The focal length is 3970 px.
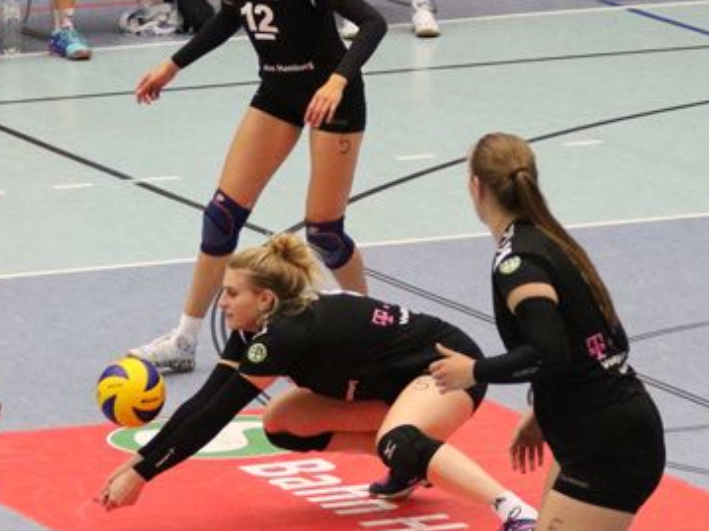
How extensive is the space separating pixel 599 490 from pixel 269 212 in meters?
8.71

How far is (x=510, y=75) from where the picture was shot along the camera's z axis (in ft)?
73.3

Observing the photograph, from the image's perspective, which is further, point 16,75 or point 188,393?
point 16,75

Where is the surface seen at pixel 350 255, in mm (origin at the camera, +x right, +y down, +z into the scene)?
(-14, -36, 14554)

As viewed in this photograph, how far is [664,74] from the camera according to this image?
22.3 m

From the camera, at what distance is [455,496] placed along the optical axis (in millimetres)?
12532

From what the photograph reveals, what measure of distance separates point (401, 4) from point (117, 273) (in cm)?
909

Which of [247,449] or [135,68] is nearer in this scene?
[247,449]

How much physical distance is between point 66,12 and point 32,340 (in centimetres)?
808

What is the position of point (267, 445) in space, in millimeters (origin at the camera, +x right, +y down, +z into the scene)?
(-298, 616, 13590)

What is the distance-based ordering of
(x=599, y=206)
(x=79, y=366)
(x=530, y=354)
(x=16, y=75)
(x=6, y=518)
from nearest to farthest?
1. (x=530, y=354)
2. (x=6, y=518)
3. (x=79, y=366)
4. (x=599, y=206)
5. (x=16, y=75)

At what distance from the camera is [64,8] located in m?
23.1

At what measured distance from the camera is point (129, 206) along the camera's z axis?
721 inches

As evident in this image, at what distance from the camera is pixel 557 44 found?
23.6m

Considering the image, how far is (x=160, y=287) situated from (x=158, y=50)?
7.23 metres

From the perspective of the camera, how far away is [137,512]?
41.0 feet

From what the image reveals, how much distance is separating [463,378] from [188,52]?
5100mm

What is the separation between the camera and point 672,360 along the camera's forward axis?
14802mm

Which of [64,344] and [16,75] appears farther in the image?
[16,75]

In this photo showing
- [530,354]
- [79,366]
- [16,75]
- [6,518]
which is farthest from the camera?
[16,75]

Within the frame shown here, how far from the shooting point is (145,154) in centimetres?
1975

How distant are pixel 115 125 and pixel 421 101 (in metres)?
1.82

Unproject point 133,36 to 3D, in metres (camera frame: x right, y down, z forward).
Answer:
(-1.35, -1.40, 24.14)
